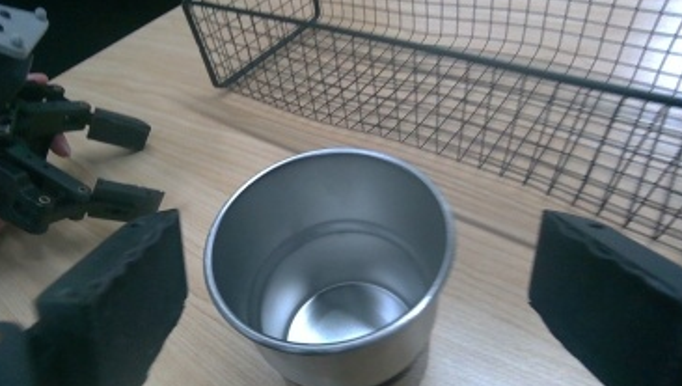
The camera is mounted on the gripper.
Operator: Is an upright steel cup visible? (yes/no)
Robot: Yes.
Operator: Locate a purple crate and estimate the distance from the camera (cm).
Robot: Not visible.
